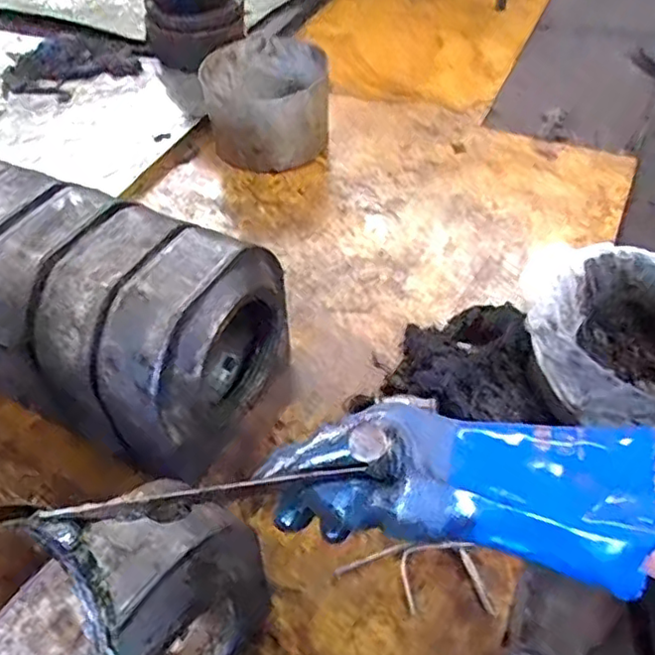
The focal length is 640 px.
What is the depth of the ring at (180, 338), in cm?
90.6
